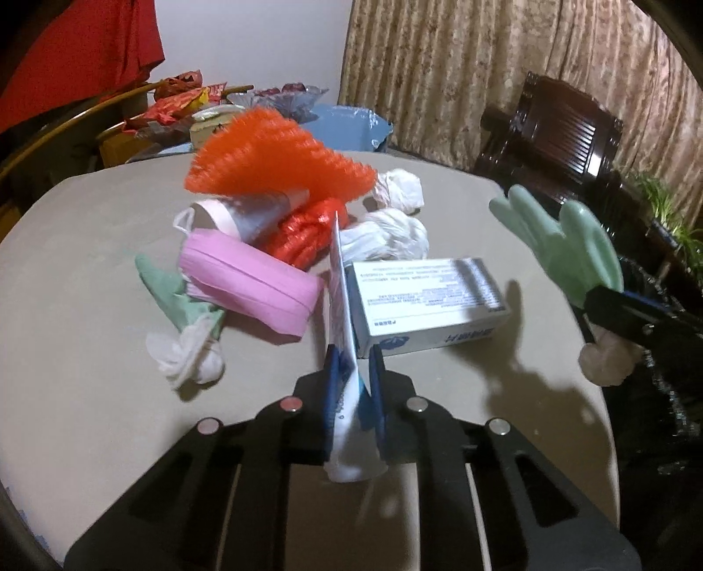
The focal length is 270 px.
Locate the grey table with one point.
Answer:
[88, 307]

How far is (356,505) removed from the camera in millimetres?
102

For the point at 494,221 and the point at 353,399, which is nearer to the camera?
the point at 353,399

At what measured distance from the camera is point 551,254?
107 millimetres

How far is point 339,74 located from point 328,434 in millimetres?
2718

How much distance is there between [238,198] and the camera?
16.2 cm

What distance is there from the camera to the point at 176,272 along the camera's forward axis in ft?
0.652

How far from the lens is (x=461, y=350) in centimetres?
17.4

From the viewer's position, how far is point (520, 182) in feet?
3.177

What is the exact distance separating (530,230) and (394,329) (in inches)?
3.71

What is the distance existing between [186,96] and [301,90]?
1.014 ft

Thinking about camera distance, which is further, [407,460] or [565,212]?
[565,212]

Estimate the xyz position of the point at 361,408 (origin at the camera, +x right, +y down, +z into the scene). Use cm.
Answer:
(0.3, 4.5, 9.4)

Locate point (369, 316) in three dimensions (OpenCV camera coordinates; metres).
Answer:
(0.008, 0.015, 0.148)

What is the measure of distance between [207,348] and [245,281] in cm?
4.3

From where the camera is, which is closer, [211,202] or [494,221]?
[211,202]

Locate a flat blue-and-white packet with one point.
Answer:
[340,299]

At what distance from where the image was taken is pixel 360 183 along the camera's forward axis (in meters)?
0.216

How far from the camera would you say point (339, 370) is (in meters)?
0.108
